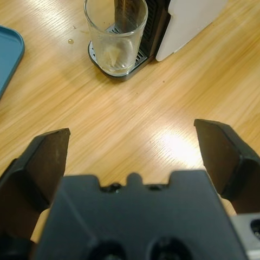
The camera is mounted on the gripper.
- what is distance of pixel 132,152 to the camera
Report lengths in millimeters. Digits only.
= 266
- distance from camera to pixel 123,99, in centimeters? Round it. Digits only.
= 29
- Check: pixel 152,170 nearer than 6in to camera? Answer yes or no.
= No.
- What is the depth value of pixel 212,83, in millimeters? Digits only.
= 314
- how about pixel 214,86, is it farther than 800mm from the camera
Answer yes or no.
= No.
